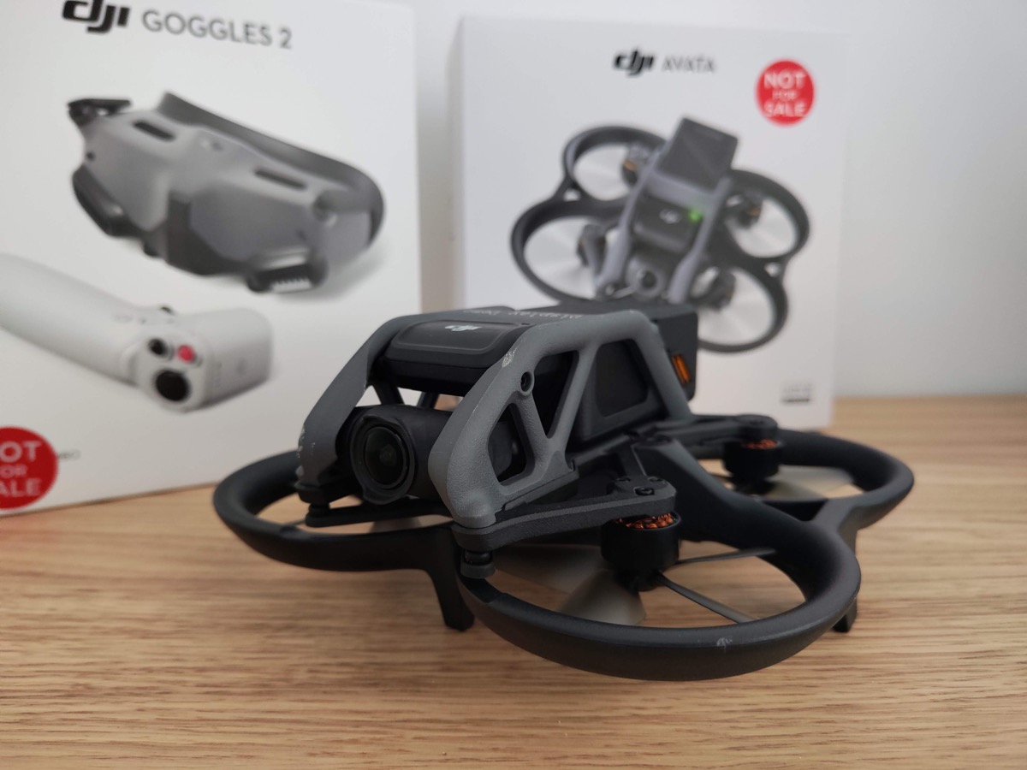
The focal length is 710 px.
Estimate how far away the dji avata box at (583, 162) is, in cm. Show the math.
Opposite edges: (701, 28), (701, 412)
True span ≈ 22.7 cm
Span in the image = 412 - 28 = 384 px
Distance = focal length · true span / span in the image = 710 · 22.7 / 384 = 42.0 cm
